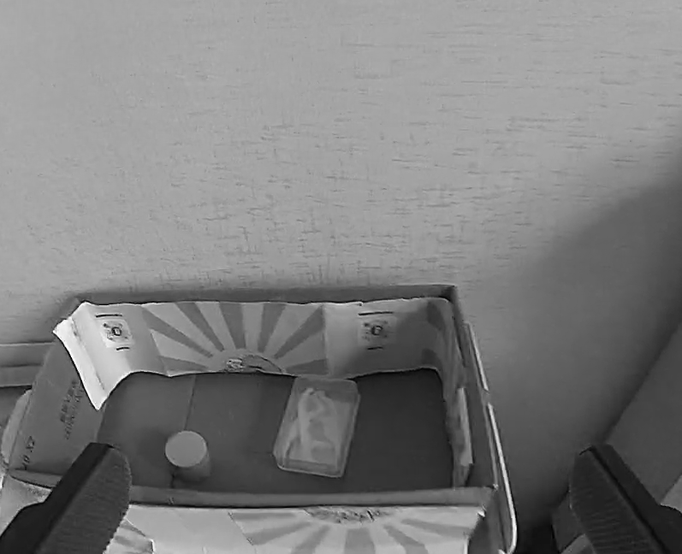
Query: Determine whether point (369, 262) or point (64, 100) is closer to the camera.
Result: point (64, 100)
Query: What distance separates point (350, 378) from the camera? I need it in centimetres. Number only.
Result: 44.6
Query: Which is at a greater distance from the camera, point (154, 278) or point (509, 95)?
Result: point (154, 278)
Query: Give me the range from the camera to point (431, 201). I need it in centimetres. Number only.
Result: 37.9
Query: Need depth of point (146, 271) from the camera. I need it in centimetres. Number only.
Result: 41.0
